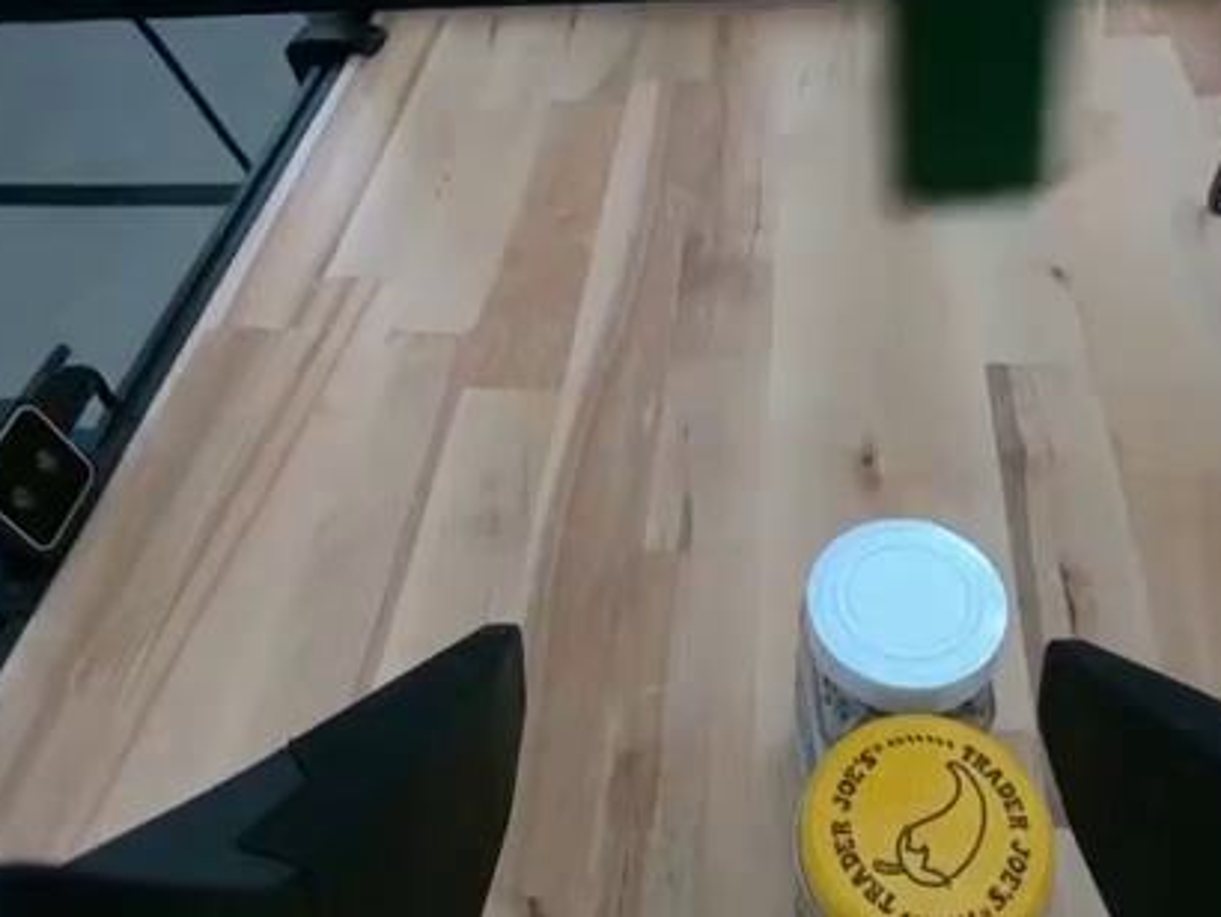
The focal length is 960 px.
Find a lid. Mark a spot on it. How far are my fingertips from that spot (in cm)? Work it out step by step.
Where the fingertips would meet: at (789, 675), depth ~ 10.9 cm
Lid: at (921, 811), depth ~ 18.4 cm
Forward = object depth - fingertip depth = 18.4 - 10.9 = 7.5 cm
Right of the fingertips ~ 3.3 cm
Down from the fingertips ~ 3.9 cm
Straight-line distance = sqrt(forward**2 + right**2 + down**2) = sqrt(7.5**2 + 3.3**2 + 3.9**2) = 9.1 cm
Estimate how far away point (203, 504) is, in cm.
38.9
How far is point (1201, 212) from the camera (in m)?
0.456
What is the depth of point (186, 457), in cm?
40.5
